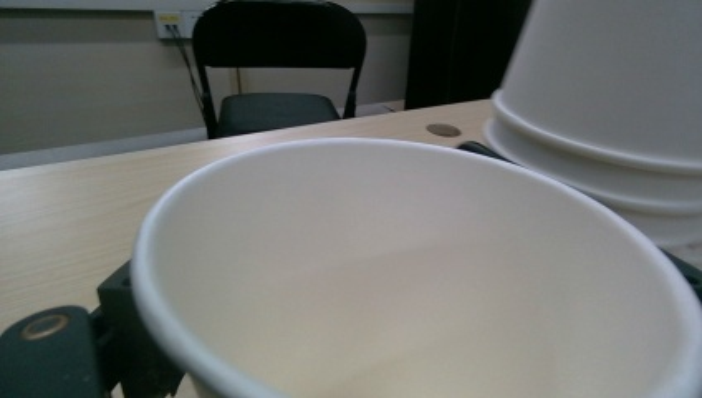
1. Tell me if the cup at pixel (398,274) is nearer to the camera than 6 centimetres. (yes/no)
no
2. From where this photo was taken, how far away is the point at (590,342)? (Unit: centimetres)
7.0
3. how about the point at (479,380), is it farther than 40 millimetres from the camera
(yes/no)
yes
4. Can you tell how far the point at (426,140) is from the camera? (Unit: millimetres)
469
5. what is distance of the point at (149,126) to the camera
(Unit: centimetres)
141.0
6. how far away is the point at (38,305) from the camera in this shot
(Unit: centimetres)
21.7
